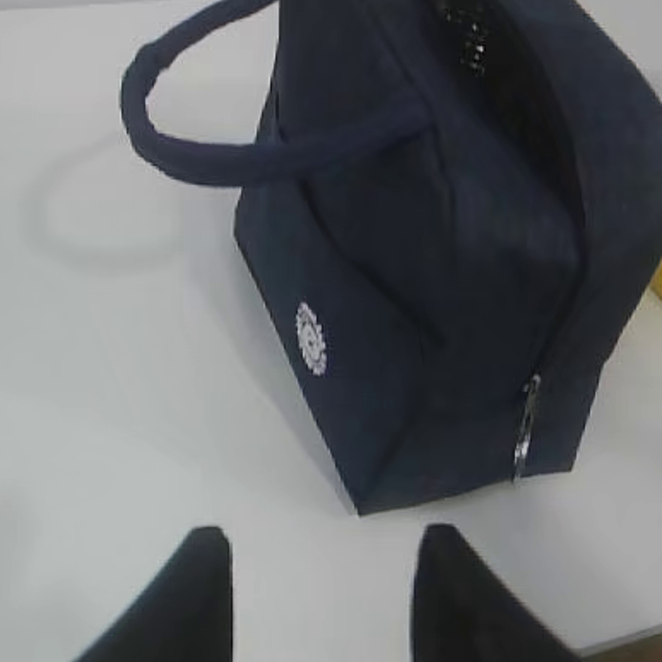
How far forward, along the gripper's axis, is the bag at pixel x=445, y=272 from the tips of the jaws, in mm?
About 187 mm
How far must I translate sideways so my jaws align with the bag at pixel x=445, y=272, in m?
Right by 0.045 m
